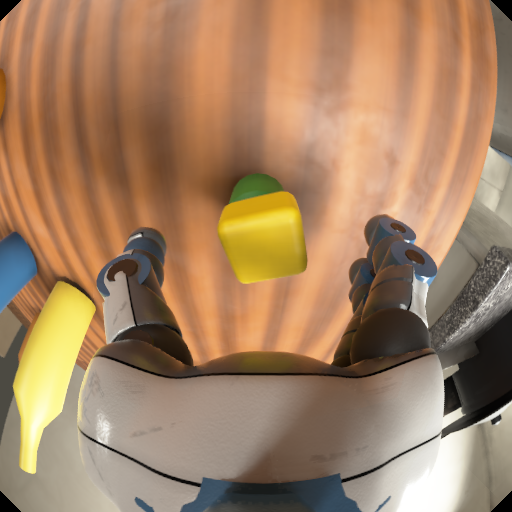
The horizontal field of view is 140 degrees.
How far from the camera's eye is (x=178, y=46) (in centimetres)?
8.0

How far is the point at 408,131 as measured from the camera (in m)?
0.11

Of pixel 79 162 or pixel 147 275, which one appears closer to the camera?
pixel 147 275

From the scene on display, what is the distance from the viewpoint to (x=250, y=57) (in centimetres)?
8.8

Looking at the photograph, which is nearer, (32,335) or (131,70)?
(131,70)

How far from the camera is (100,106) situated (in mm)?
99

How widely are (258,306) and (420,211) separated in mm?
196

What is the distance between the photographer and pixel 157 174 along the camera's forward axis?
0.455 feet

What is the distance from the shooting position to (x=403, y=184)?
0.14m

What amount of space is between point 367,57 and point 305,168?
0.10m

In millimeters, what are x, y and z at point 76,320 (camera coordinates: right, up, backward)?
(-247, -89, -203)

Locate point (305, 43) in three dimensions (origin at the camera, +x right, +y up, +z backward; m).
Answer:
(0.031, 0.133, -0.080)

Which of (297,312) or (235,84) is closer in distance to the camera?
(235,84)

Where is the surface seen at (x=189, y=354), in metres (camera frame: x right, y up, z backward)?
(-0.022, -0.032, -0.061)

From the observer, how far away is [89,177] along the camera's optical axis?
135 mm

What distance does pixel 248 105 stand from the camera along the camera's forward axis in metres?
0.11

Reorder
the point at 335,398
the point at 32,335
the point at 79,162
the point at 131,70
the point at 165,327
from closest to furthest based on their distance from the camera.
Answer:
the point at 335,398 → the point at 165,327 → the point at 131,70 → the point at 79,162 → the point at 32,335

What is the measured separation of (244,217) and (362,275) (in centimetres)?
7.0

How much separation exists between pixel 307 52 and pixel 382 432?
17.0 cm

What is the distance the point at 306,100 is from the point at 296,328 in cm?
24.8

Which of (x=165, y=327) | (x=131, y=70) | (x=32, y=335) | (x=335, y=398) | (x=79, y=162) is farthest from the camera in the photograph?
(x=32, y=335)

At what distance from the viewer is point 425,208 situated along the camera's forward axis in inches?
5.75

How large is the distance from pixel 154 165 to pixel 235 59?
0.10 meters
